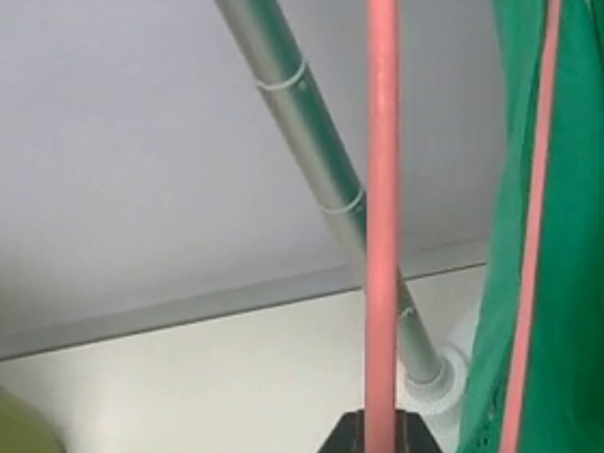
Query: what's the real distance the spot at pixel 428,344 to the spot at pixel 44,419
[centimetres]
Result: 32.8 cm
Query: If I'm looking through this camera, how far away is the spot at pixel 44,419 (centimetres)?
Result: 67.5 cm
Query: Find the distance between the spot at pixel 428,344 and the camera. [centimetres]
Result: 53.2 cm
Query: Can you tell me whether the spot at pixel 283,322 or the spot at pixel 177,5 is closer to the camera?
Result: the spot at pixel 177,5
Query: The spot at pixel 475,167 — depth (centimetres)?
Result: 59.9 cm
